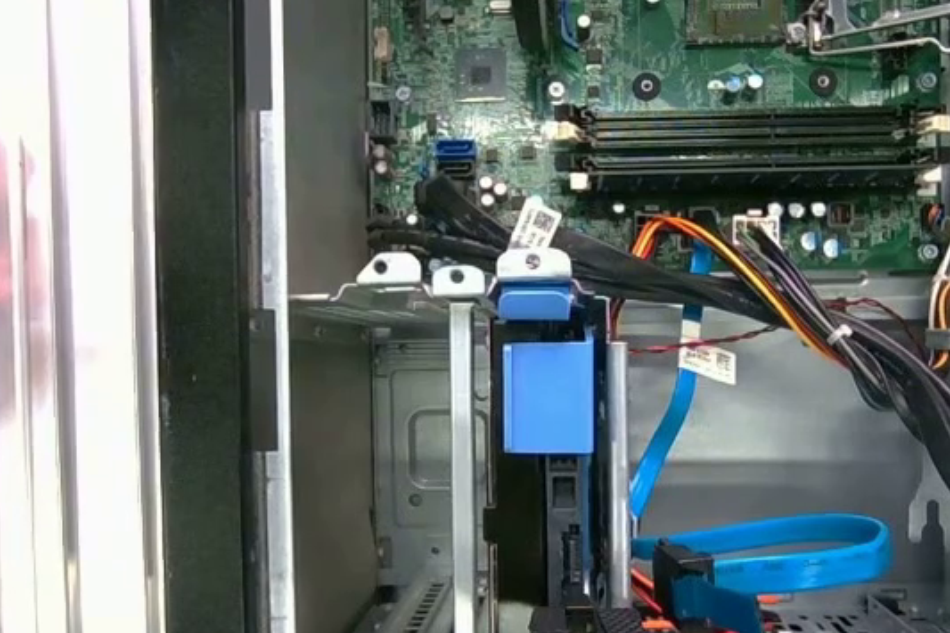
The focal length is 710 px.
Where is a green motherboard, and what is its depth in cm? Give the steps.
Pixel: (669, 22)
Opposite edges: (373, 102), (941, 102)
Size in pixels = 941 - 373 = 568 px
Physical size ≈ 24.3 cm
Distance from the camera = focal length · physical size / size in pixels = 710 · 24.3 / 568 = 30.4 cm
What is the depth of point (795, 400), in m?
0.322
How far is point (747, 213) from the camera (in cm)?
28.7
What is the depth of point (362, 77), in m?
0.299
